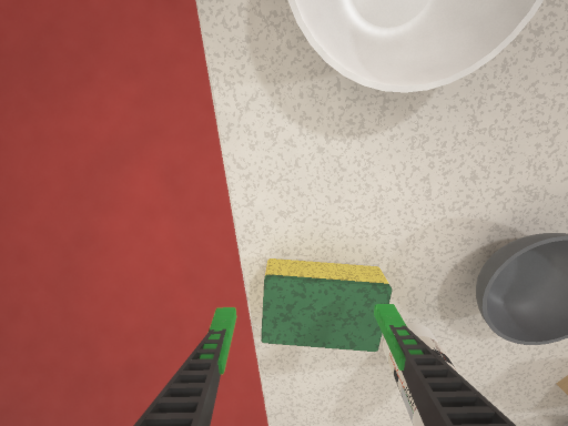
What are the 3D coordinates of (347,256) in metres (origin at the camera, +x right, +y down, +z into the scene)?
(0.050, 0.035, 0.214)

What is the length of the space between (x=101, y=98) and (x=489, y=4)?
976 millimetres

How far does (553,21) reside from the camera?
160mm

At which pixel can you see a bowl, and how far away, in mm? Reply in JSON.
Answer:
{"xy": [527, 290], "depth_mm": 214}

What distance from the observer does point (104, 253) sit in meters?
0.99

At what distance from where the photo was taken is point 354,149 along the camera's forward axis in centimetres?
18.7

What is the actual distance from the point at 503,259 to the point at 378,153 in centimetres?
10.8

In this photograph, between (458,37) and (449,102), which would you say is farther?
(449,102)

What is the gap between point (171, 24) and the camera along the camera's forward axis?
0.75m

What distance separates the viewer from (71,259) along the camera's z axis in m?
1.01

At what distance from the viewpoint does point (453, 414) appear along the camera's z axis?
3.53 inches

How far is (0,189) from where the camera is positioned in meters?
0.93

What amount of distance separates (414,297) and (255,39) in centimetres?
22.5

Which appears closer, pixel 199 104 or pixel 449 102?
pixel 449 102

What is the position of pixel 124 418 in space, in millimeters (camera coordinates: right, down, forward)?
(-751, 971, 1280)

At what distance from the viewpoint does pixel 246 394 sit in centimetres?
120.4

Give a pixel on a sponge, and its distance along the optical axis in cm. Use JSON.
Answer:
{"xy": [323, 304], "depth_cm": 19.3}

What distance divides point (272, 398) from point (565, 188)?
11.82 inches

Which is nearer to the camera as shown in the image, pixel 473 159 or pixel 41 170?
pixel 473 159
